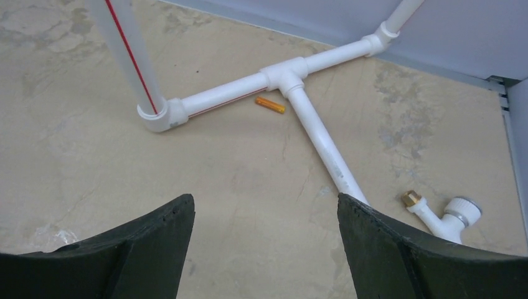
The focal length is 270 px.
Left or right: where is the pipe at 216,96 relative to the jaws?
Left, that's it.
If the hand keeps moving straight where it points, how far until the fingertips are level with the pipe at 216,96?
Approx. 21 cm.
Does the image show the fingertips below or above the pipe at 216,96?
The fingertips appear below the pipe at 216,96 in the image.
